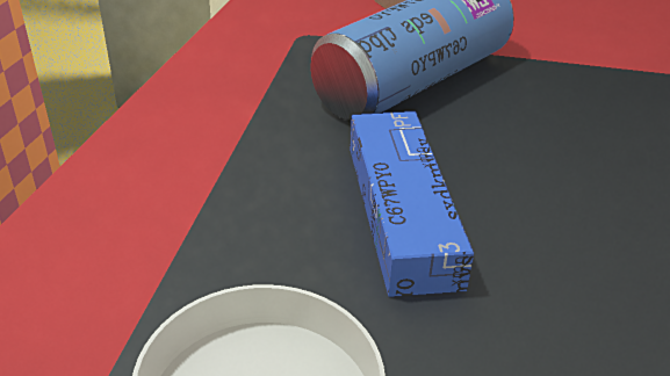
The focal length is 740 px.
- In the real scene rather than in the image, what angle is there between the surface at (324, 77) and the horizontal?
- 90°.
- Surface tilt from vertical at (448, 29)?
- 38°.
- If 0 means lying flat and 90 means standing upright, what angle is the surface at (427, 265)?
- 90°.
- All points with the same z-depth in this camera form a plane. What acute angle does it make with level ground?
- 52°.
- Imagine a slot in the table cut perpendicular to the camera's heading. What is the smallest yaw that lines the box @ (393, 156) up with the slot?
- 82°.
